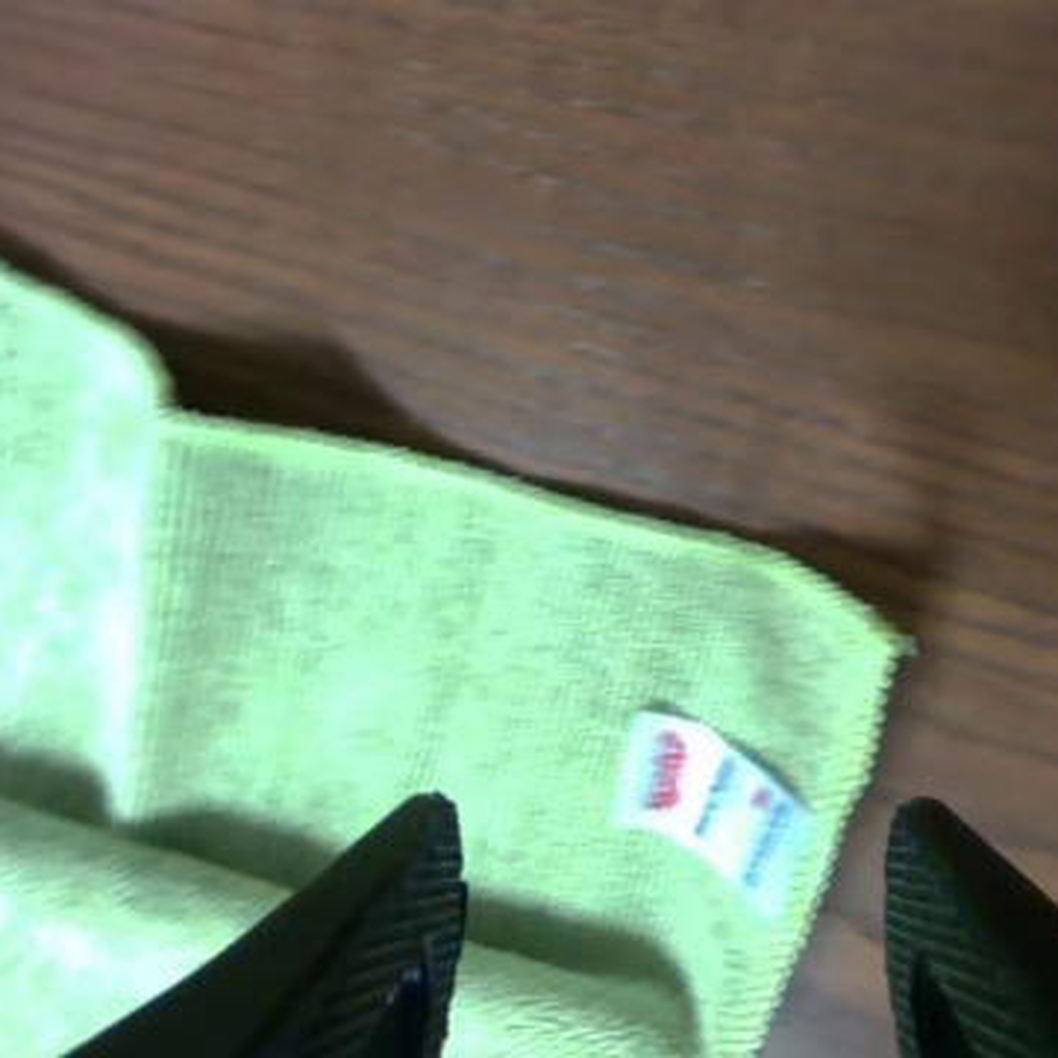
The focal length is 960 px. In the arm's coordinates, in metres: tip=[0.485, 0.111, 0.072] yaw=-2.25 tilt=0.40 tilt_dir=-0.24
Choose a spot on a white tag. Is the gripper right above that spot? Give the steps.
White tag: pixel (697, 794)
Where the gripper would land: (746, 691)
Offset right in the picture ≈ -0.009 m
Offset up in the picture ≈ -0.020 m
Picture right, in the arm's axes = (cos(yaw), sin(yaw)) = (cos(-2.25), sin(-2.25)) = (-0.628, -0.778)
Picture up, in the arm's axes = (-sin(yaw), cos(yaw)) = (0.778, -0.628)
Move = offset right × picture right + offset up × picture up = -0.009 × (-0.628, -0.778) + (-0.020) × (0.778, -0.628) = (-0.010, 0.020) m
Target = tip + move = (0.485, 0.111) + (-0.010, 0.020) = (0.475, 0.131) m
Length of the move = √((-0.010)² + 0.020²) = 0.022 m
Lined up (within 0.02 m)? 0.022 ≥ 0.02, so no
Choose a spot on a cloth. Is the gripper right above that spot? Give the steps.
Cloth: pixel (136, 630)
Where the gripper would land: (746, 691)
Offset right in the picture ≈ -0.125 m
Offset up in the picture ≈ 0.007 m
Picture right, in the arm's axes = (cos(yaw), sin(yaw)) = (cos(-2.25), sin(-2.25)) = (-0.628, -0.778)
Picture up, in the arm's axes = (-sin(yaw), cos(yaw)) = (0.778, -0.628)
Move = offset right × picture right + offset up × picture up = -0.125 × (-0.628, -0.778) + 0.007 × (0.778, -0.628) = (0.084, 0.093) m
Target = tip + move = (0.485, 0.111) + (0.084, 0.093) = (0.569, 0.204) m
Length of the move = √(0.084² + 0.093²) = 0.125 m
Lined up (within 0.02 m)? 0.125 ≥ 0.02, so no
